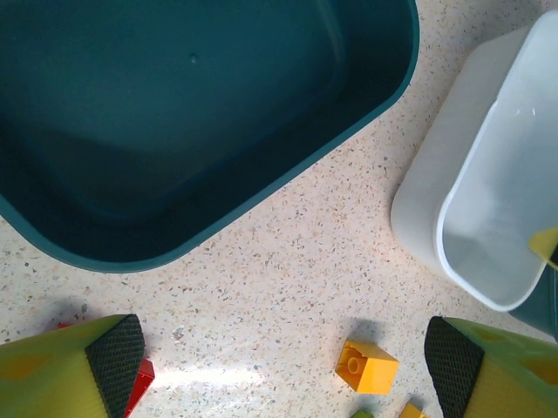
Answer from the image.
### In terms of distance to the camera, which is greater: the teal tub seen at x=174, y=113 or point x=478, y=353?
the teal tub seen at x=174, y=113

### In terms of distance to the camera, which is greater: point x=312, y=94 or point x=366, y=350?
point x=366, y=350

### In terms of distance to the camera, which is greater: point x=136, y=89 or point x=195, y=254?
point x=195, y=254

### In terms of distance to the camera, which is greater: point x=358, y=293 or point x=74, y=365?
point x=358, y=293

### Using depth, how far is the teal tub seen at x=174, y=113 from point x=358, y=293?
0.216 m

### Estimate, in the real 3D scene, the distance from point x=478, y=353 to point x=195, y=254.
0.194 m

